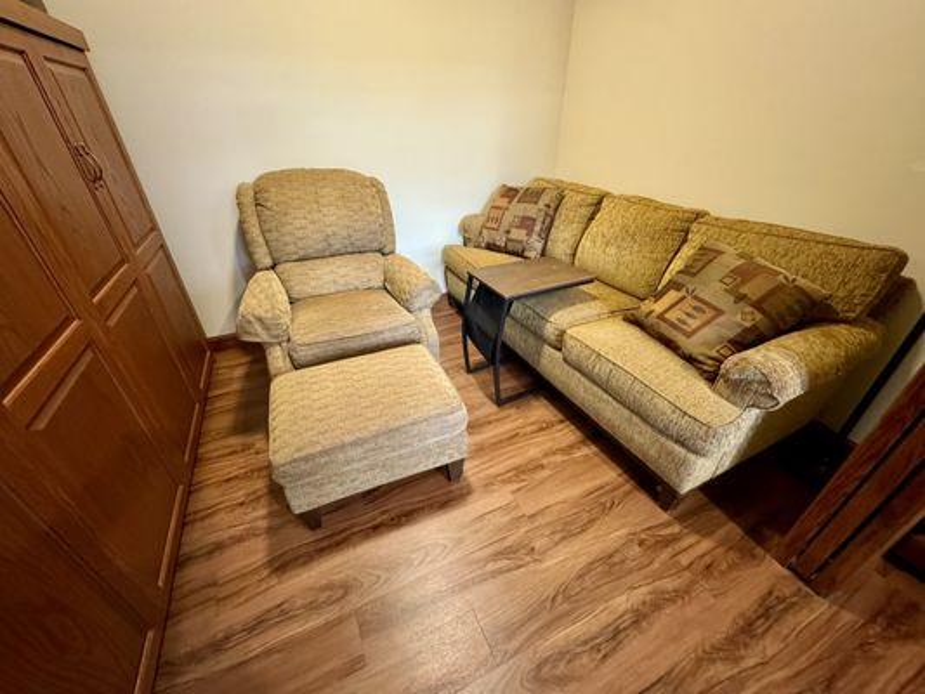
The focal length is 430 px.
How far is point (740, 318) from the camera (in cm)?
120.6
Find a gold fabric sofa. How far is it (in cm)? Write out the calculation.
Location: (651, 370)
Edges: (446, 283), (870, 356)
Size in pixels = √((870 − 446)² + (356 − 283)²) = 430 px
Real size ≈ 126.0 cm
Distance = focal length × real size ÷ size in pixels = 430 × 126.0 ÷ 430 = 126.0 cm
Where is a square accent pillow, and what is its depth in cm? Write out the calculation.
Location: (724, 306)
Edges: (634, 321), (825, 290)
Size in pixels = √((825 − 634)² + (321 − 290)²) = 193 px
Real size ≈ 55.6 cm
Distance = focal length × real size ÷ size in pixels = 430 × 55.6 ÷ 193 = 123.9 cm
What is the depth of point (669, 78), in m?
1.703
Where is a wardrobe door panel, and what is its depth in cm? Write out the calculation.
Location: (104, 467)
Edges: (65, 375), (160, 585)
Size in pixels = √((160 − 65)² + (585 − 375)²) = 230 px
Real size ≈ 50.6 cm
Distance = focal length × real size ÷ size in pixels = 430 × 50.6 ÷ 230 = 94.6 cm
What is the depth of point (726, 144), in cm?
157.7
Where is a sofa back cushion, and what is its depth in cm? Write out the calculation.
Location: (807, 261)
Edges: (691, 229), (892, 283)
Size in pixels = √((892 − 691)² + (283 − 229)²) = 208 px
Real size ≈ 60.4 cm
Distance = focal length × real size ÷ size in pixels = 430 × 60.4 ÷ 208 = 124.9 cm
